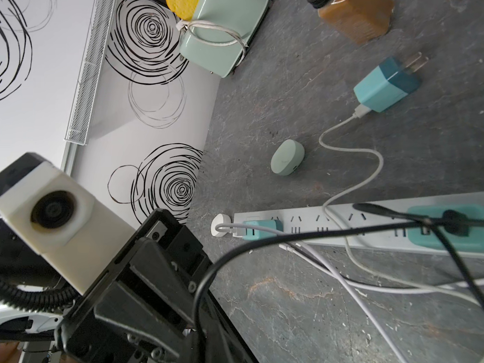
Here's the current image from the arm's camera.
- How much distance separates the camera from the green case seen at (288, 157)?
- Depth: 39.7 centimetres.
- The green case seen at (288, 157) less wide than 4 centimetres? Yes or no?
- no
